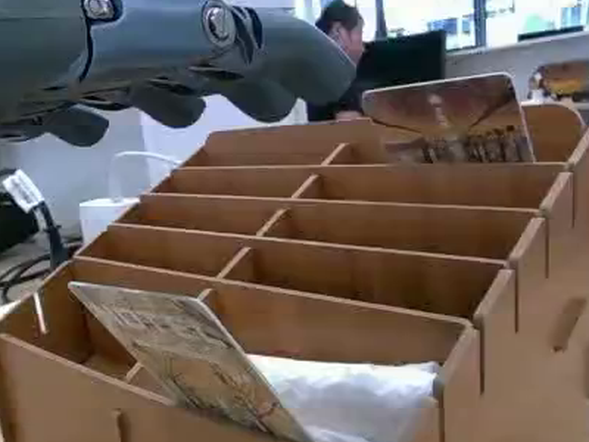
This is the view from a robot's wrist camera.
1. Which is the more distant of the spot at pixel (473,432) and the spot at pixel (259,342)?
The farther one is the spot at pixel (259,342).
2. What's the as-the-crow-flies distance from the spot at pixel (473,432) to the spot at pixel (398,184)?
About 10.4 cm.
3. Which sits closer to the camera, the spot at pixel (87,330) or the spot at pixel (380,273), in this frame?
The spot at pixel (380,273) is closer.
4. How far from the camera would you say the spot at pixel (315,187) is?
The camera is 26.8 cm from the spot at pixel (315,187).
